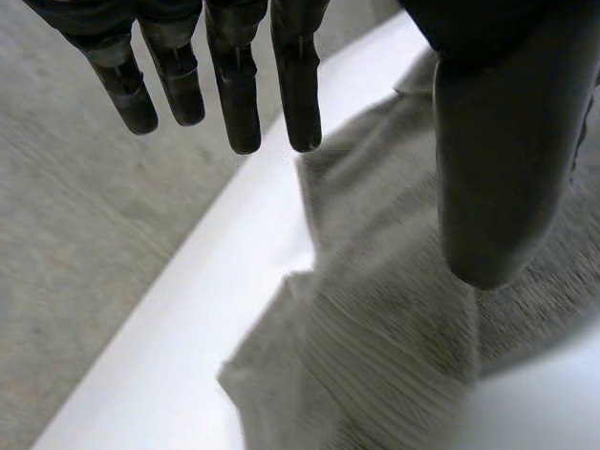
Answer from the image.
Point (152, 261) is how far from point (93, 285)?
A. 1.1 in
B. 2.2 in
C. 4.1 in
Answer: C
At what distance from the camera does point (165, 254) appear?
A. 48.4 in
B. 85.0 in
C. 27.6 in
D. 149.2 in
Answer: C
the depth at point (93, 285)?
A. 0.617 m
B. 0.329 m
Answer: A
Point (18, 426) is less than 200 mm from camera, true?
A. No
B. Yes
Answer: A
